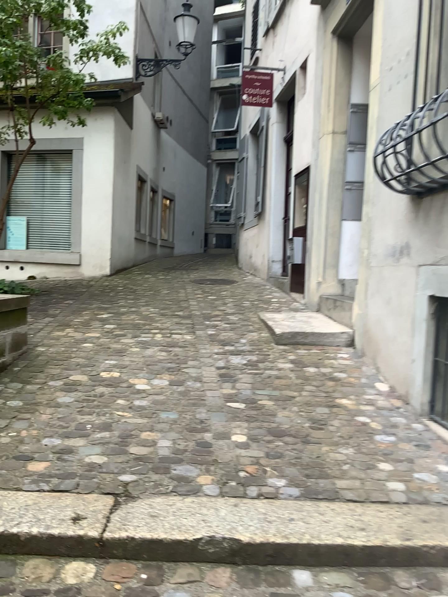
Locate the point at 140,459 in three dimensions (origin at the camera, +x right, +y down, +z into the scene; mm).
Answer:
(-390, 786, 2336)

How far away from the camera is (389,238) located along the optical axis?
3447 mm

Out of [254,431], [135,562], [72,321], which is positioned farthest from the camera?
[72,321]

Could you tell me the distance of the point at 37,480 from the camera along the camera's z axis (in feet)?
7.00

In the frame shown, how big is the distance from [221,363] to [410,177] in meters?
1.80

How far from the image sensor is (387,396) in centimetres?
327

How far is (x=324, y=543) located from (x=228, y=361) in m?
1.94

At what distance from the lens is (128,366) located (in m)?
3.48

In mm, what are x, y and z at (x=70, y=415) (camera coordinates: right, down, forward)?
(-837, 674, 2721)

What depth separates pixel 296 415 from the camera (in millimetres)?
2910

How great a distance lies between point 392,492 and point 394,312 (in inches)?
55.7

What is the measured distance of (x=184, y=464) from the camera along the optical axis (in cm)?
232

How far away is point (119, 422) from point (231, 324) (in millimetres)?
2197

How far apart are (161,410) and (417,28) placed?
2.90 metres

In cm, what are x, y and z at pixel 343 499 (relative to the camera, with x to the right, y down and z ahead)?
(51, 88, 212)

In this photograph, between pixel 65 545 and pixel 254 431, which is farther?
pixel 254 431

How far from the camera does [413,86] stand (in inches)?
126

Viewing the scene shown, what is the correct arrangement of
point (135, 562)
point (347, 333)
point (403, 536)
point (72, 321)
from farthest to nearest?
point (72, 321) > point (347, 333) > point (403, 536) > point (135, 562)

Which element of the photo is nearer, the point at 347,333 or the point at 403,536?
the point at 403,536

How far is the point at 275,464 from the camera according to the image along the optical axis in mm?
2371

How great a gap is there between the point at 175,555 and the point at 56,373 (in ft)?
5.81

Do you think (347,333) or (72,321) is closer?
(347,333)

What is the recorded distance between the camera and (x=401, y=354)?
322cm
